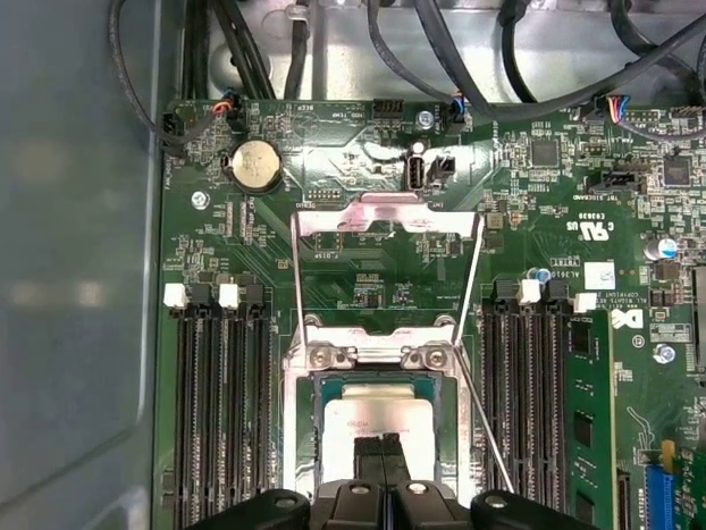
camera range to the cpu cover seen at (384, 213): 141mm
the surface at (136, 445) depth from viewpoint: 169mm
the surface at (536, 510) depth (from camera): 95mm
